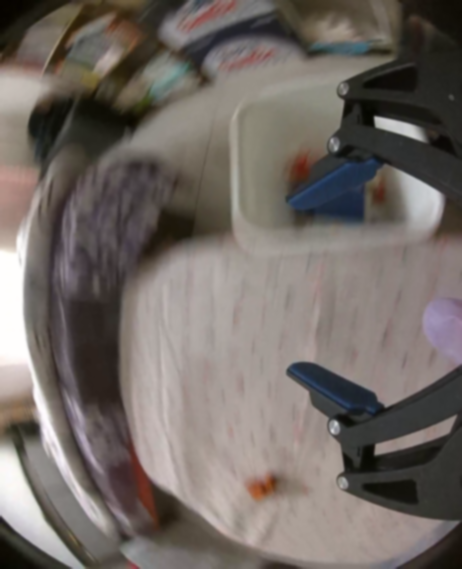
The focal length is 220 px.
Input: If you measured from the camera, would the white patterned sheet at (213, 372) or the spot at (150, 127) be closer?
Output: Pretty sure it's the white patterned sheet at (213, 372).
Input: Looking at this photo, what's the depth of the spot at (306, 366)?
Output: Depth: 4.1 inches.
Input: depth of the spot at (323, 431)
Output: Depth: 6.8 inches.
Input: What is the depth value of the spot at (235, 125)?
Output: About 9.0 inches from the camera.
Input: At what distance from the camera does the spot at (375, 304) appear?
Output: Roughly 6.1 inches from the viewpoint.
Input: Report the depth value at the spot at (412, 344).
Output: I'd say 5.3 inches.
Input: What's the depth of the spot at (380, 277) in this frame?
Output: The camera is 6.0 inches from the spot at (380, 277).
